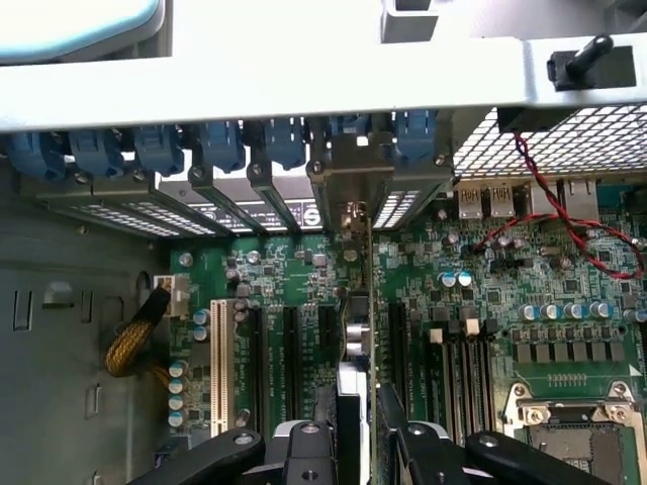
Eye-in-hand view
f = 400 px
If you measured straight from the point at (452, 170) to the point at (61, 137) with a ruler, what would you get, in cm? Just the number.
12.9
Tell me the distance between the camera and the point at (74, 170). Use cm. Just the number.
13.4
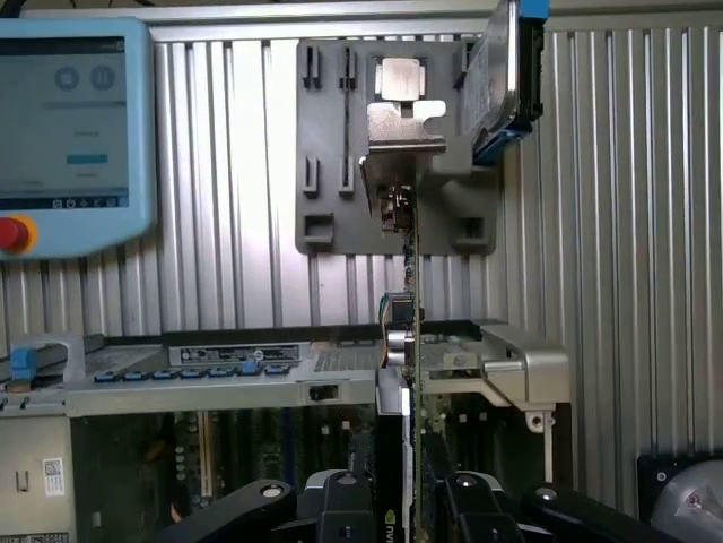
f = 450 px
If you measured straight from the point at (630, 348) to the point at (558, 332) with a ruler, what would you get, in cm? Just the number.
8.2
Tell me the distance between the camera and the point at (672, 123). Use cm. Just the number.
46.8
